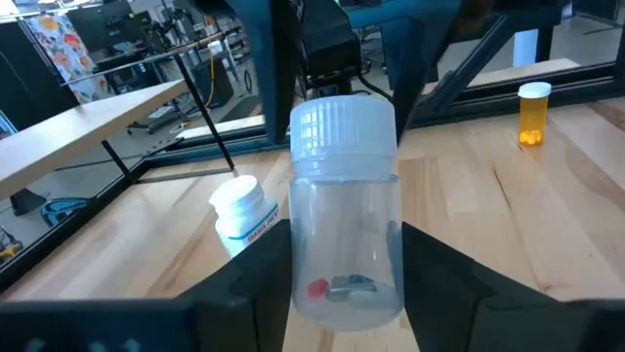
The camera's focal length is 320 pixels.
Q1. In the end effector's frame, what is the left/right and up/down move toward the white cap at 537,89? Use m. Count right and down as positive.
A1. [0.207, -0.033]

Q2. How far is the small white bottle at 246,208 from the end effector fingertips? Use m.
A2. 0.145

Q3. Please estimate how far the white cap at 537,89 lies ahead of the gripper tips along its pointing axis. Use m.
A3. 0.223

